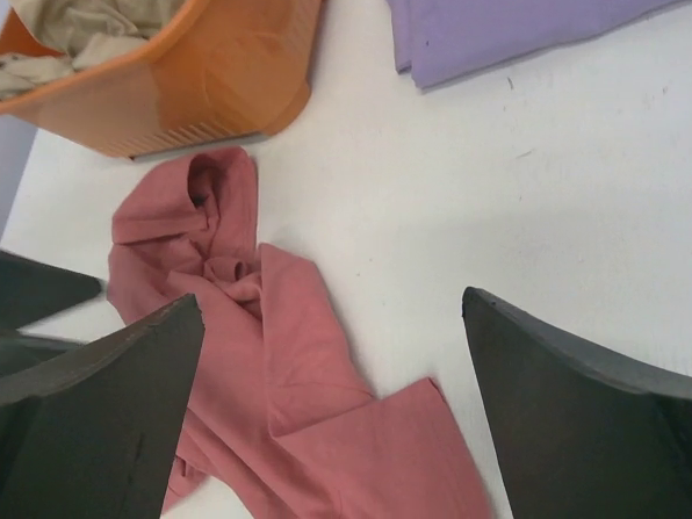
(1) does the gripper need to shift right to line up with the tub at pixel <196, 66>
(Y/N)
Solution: N
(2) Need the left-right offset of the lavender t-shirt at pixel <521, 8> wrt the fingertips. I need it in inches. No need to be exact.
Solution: The arm's lateral step to align the jaws with the lavender t-shirt at pixel <521, 8> is 6 inches to the right.
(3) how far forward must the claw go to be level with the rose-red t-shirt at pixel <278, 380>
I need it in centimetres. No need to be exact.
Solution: Depth-wise, along the approach, the rose-red t-shirt at pixel <278, 380> lies in front of the fingers by 7 centimetres.
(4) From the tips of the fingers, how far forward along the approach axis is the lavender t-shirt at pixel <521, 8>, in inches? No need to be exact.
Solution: In the pointing direction, the distance still to close between the jaws and the lavender t-shirt at pixel <521, 8> is 12 inches.
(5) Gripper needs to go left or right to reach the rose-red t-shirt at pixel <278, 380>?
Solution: In the photo, the rose-red t-shirt at pixel <278, 380> is found to the left of the gripper.
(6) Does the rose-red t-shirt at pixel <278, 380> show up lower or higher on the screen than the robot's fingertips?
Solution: The rose-red t-shirt at pixel <278, 380> is lower in the photo.
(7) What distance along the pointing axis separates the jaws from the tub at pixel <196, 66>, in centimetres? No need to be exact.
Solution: The tub at pixel <196, 66> lies ahead of the gripper tips, along the gripper axis, by 27 centimetres.
